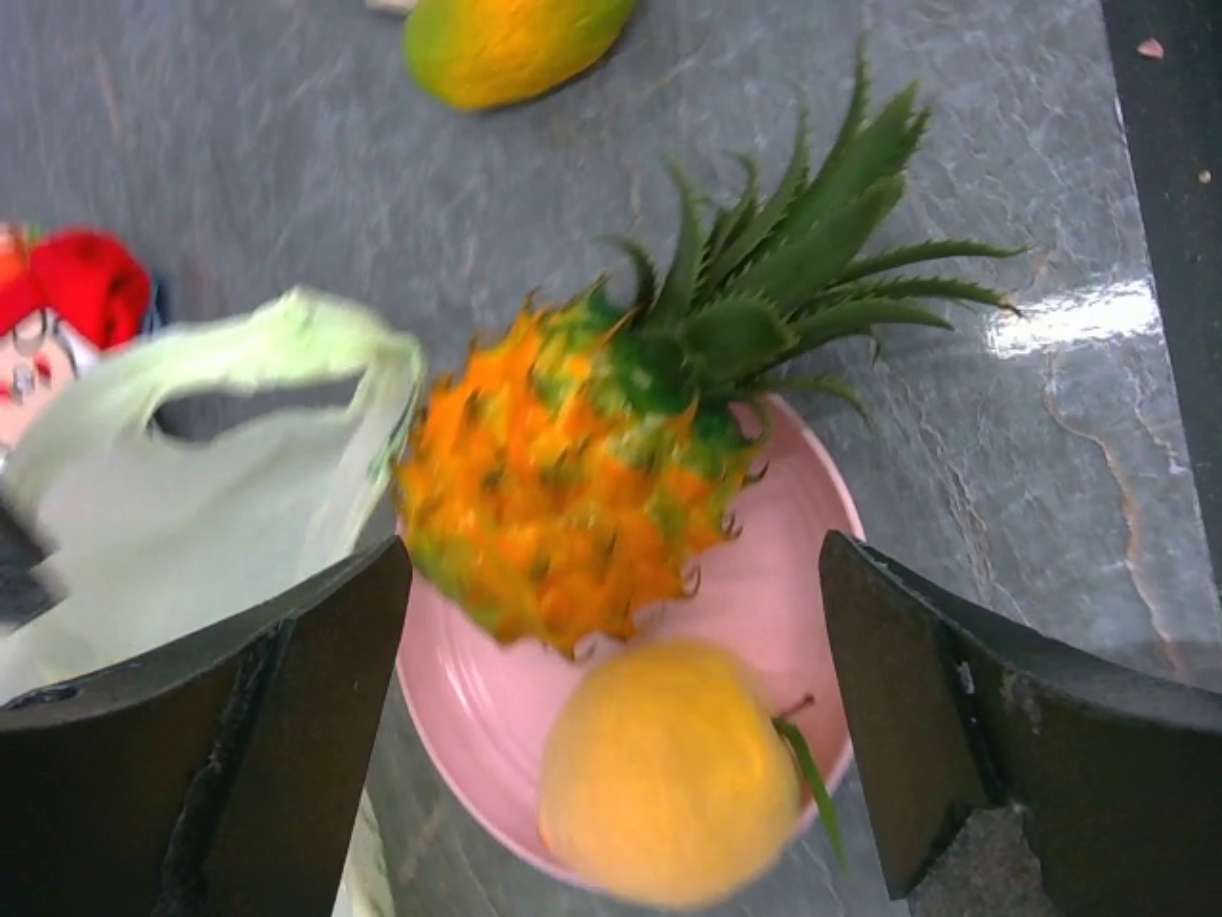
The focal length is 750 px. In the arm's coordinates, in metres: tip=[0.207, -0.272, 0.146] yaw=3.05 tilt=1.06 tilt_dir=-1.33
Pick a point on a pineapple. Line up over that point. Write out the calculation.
Pineapple: at (575, 469)
Going straight down, the gripper lands at: (800, 544)
Error right in the image ≈ -0.032 m
Error up in the image ≈ 0.020 m
Image right, in the arm's axes = (cos(yaw), sin(yaw)) = (cos(3.05), sin(3.05)) = (-0.996, 0.091)
Image up, in the arm's axes = (-sin(yaw), cos(yaw)) = (-0.091, -0.996)
Move = error right × image right + error up × image up = -0.032 × (-0.996, 0.091) + 0.020 × (-0.091, -0.996) = (0.030, -0.023) m
Target = tip + move = (0.207, -0.272) + (0.030, -0.023) = (0.237, -0.295) m
Length of the move = √(0.030² + (-0.023)²) = 0.038 m
Lined up to begin with (within 0.02 m)? 0.038 ≥ 0.02, so no
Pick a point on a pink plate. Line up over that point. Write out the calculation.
Pink plate: at (485, 702)
Going straight down, the gripper lands at: (800, 544)
Error right in the image ≈ -0.136 m
Error up in the image ≈ -0.067 m
Image right, in the arm's axes = (cos(yaw), sin(yaw)) = (cos(3.05), sin(3.05)) = (-0.996, 0.091)
Image up, in the arm's axes = (-sin(yaw), cos(yaw)) = (-0.091, -0.996)
Move = error right × image right + error up × image up = -0.136 × (-0.996, 0.091) + (-0.067) × (-0.091, -0.996) = (0.142, 0.054) m
Target = tip + move = (0.207, -0.272) + (0.142, 0.054) = (0.349, -0.218) m
Length of the move = √(0.142² + 0.054²) = 0.152 m
Lined up to begin with (within 0.02 m)? 0.152 ≥ 0.02, so no
